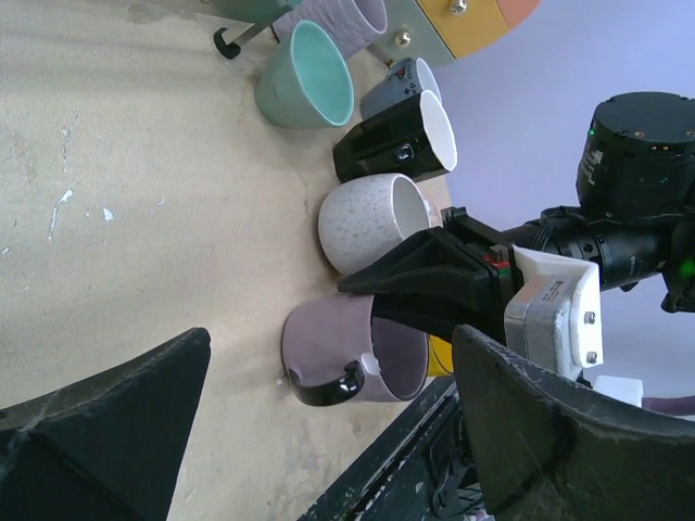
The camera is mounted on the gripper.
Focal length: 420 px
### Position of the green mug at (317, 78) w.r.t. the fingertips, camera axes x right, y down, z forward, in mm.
[-25, -199, 248]

